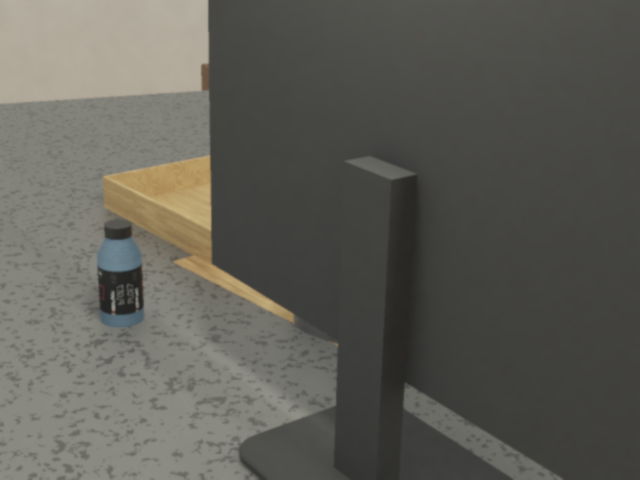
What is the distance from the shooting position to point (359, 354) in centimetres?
81.0

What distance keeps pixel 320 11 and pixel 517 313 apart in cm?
28.7

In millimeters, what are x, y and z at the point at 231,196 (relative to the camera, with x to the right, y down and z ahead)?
(-84, -41, 974)

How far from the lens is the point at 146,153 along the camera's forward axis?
1772 millimetres

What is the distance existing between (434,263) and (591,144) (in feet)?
0.58

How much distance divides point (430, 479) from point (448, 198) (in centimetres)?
26.3

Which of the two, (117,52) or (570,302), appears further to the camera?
(117,52)

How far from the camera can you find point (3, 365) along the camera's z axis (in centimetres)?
104.7

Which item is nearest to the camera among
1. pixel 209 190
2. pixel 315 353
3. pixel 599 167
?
pixel 599 167

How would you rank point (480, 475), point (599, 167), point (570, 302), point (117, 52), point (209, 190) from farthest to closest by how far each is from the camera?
point (117, 52)
point (209, 190)
point (480, 475)
point (570, 302)
point (599, 167)

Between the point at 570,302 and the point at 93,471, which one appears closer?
the point at 570,302

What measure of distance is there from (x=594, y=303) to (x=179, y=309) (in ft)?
2.09

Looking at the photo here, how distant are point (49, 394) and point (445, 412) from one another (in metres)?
0.38

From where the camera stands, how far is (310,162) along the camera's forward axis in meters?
0.86

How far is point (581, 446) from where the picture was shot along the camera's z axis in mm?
673

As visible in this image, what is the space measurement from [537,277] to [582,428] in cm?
10.2

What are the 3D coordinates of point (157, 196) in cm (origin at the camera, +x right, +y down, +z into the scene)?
(-24.4, -6.5, 154.8)

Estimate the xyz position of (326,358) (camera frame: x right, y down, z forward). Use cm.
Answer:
(0.7, 12.4, 107.9)

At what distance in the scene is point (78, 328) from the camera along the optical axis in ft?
3.71

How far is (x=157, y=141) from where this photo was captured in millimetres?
1844

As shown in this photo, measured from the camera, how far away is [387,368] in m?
0.79

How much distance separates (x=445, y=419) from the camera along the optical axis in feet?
3.18
